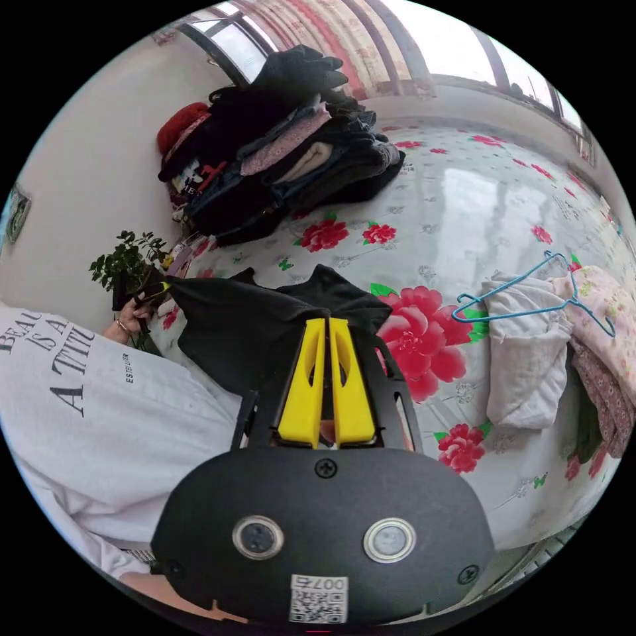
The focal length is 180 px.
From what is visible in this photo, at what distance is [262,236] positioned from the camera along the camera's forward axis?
0.598 meters

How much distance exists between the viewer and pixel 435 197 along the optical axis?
0.390m

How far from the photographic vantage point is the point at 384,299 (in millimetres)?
333

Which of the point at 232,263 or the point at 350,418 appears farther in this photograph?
the point at 232,263

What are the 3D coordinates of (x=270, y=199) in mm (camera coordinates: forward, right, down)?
(518, -160, -410)

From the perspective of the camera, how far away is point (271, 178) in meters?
0.439

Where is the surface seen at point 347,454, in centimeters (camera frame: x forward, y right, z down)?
(4.7, 0.8, 3.9)

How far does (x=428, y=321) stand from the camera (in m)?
0.284

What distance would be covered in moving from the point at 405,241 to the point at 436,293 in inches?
5.90

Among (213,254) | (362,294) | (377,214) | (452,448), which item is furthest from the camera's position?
(213,254)

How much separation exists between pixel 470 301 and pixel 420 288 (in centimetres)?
9.7

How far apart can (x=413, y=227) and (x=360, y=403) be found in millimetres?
456

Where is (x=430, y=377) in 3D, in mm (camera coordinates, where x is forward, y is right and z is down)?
(248, 172, 82)

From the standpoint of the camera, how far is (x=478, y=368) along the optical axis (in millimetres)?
220

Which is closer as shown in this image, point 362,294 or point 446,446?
point 446,446

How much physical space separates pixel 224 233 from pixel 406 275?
0.690m

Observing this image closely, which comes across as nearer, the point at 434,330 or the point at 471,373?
the point at 471,373

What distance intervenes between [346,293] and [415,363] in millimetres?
180

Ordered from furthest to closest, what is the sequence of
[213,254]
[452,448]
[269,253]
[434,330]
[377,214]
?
[213,254] → [269,253] → [377,214] → [434,330] → [452,448]

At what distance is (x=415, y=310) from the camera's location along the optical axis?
0.987 feet

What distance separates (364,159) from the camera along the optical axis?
34.8 centimetres

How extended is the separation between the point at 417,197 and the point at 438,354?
45.0 cm

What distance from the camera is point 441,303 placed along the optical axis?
11.26 inches
